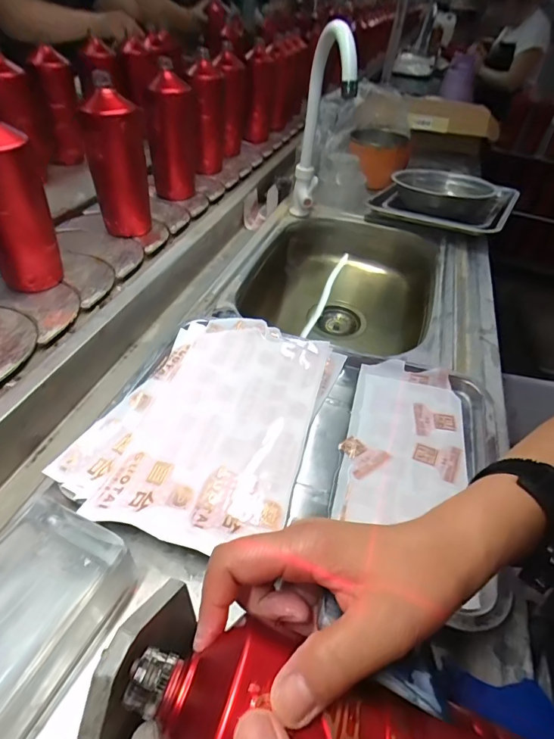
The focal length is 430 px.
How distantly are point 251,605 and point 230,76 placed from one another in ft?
3.40

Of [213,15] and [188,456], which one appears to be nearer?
[188,456]

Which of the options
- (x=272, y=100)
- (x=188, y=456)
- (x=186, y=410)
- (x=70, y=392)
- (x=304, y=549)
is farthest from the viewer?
(x=272, y=100)

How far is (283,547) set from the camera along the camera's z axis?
207 millimetres

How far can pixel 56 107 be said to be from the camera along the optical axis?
844 mm

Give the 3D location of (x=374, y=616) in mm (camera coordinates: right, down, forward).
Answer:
(41, 103, 179)

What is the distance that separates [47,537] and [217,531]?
0.12 metres

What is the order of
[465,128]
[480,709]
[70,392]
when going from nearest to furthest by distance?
1. [480,709]
2. [70,392]
3. [465,128]

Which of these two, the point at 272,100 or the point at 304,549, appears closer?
the point at 304,549

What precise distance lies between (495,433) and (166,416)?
342 millimetres

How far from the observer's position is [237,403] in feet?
1.56

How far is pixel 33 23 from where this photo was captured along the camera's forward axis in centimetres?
130.5

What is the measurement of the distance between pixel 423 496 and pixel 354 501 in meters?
0.07

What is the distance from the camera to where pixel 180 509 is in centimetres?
36.6

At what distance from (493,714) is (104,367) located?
20.15 inches

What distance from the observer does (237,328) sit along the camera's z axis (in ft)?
1.81

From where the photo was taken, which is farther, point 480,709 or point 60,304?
point 60,304

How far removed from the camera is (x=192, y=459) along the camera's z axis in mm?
413

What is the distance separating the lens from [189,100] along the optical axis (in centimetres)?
77.8

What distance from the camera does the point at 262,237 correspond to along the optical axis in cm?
77.7

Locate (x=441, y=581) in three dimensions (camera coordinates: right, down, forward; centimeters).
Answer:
(7.5, 9.7, 19.6)

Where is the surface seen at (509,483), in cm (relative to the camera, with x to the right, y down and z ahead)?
(14.4, 7.1, 26.5)

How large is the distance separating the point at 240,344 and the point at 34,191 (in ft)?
1.02
